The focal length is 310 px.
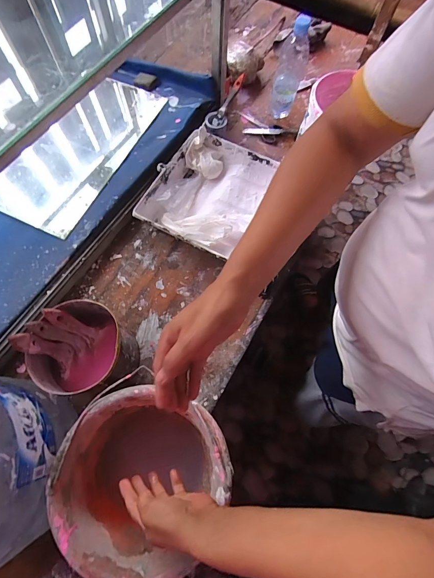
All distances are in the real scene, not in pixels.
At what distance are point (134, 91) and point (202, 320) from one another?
805 mm

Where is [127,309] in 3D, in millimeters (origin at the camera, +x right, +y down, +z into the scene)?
(-197, 45, 668)

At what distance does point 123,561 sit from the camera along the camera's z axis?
41.3 centimetres

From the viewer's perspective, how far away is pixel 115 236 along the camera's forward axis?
28.26 inches

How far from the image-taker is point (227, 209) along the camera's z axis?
73.1 centimetres

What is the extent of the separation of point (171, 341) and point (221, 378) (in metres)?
0.329

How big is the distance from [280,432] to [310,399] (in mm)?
576

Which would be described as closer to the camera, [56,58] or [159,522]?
[159,522]

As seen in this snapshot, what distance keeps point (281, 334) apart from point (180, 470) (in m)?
0.789

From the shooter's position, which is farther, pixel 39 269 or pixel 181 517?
pixel 39 269

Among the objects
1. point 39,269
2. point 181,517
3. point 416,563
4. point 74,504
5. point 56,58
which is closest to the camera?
point 416,563

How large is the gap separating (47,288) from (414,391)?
2.214 ft

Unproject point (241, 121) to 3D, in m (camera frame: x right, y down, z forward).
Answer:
(0.070, -0.480, 0.873)

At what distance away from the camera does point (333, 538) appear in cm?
30.4

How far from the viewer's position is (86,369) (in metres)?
0.552

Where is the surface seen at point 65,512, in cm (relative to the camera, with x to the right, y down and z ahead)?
(-20.9, 30.8, 41.8)

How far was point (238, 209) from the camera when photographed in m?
0.729

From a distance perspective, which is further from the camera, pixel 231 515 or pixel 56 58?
pixel 56 58

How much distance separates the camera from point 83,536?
1.357 ft

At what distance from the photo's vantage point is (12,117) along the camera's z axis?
117.9 centimetres

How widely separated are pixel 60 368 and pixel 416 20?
0.643 meters

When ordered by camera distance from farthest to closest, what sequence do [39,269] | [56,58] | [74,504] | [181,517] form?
[56,58], [39,269], [74,504], [181,517]

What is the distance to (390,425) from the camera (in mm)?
487
